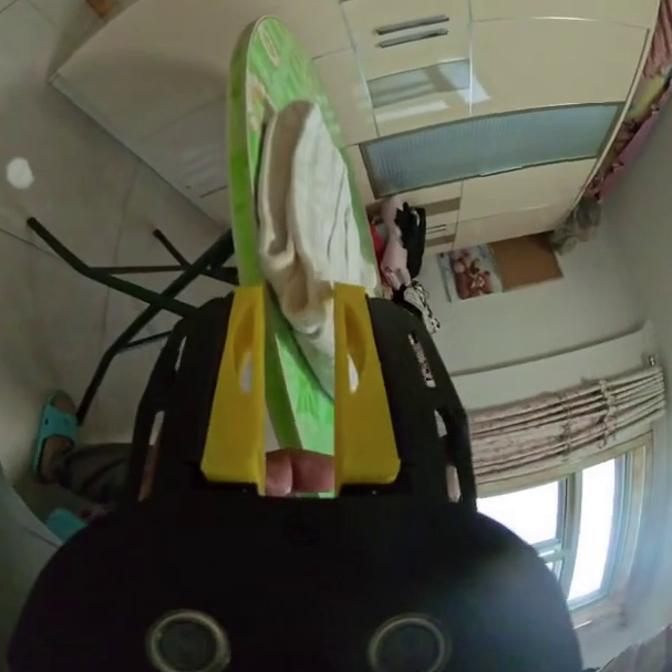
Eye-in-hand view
- Please identify which of point (519, 82) and point (45, 219) is nearest the camera.
- Point (45, 219) is nearer the lens.
- Point (516, 380): more than 200cm from the lens or not? True or false?
- true
- Estimate depth: point (549, 299). Measure in centimetres.
- It's 249.8cm away.
- Point (352, 38) is how far from the camera? Measure in centimetres.
- Approximately 71.7cm.
- Pick the farther one: point (144, 151) or point (406, 52).
- Point (144, 151) is the more distant one.
